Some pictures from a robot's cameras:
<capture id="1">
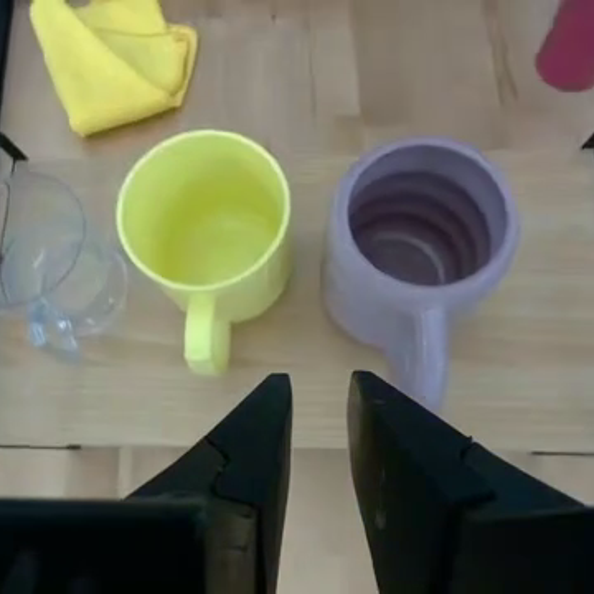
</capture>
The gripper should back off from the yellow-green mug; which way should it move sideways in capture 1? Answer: right
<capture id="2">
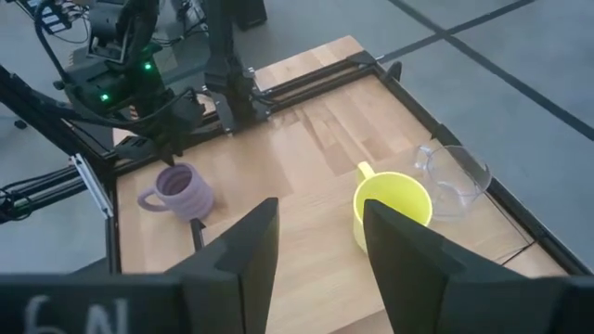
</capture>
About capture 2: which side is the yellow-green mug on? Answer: right
